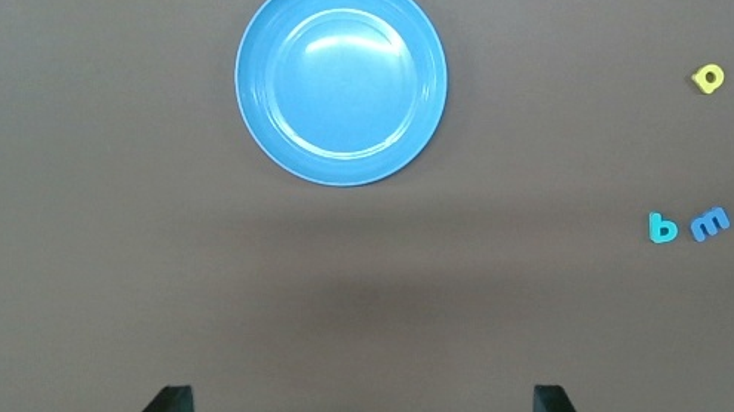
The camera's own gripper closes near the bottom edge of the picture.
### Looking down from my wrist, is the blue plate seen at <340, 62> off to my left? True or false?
True

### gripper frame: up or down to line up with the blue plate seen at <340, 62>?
You'd move up.

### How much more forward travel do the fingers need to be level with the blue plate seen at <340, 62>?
15.7 inches in the pointing direction.

